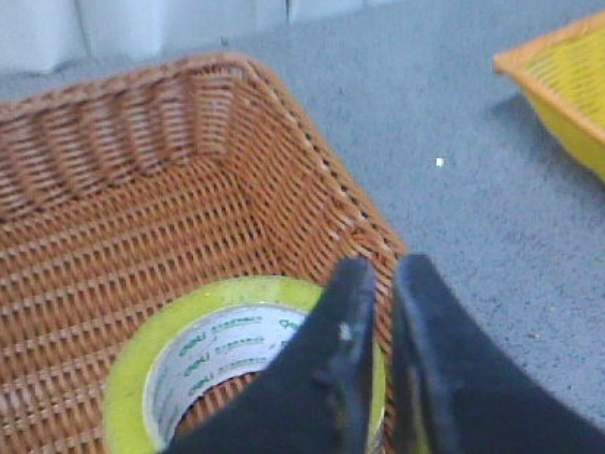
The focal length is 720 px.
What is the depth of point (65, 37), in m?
0.538
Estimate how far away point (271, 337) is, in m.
0.317
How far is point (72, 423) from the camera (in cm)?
32.3
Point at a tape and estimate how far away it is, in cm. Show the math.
Pixel: (223, 331)
Edges: (104, 425), (287, 278)
Apparent size = √((287 - 104)² + (425 - 278)²) = 235 px
True size ≈ 9.2 cm
Distance from the camera = focal length × true size / apparent size = 720 × 9.2 / 235 = 28.2 cm
